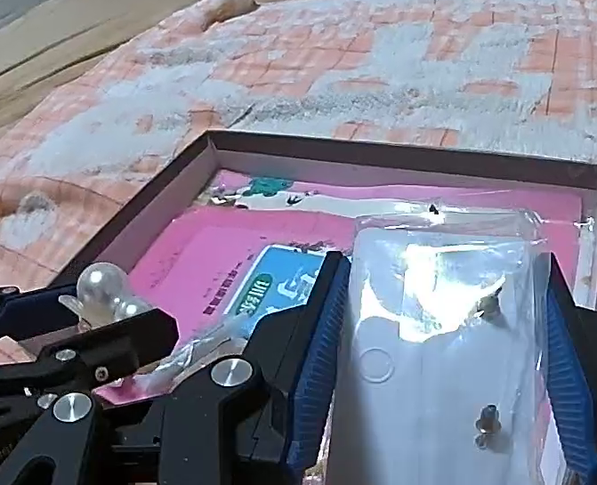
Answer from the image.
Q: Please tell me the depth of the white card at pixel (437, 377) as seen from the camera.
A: 4.1 inches
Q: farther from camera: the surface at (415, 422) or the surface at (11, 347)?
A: the surface at (11, 347)
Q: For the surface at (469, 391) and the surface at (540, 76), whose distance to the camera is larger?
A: the surface at (540, 76)
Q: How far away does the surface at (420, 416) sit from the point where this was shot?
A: 4.1 inches
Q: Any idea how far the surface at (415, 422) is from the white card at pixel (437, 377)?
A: 0.4 inches
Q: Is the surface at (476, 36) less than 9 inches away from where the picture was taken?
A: no
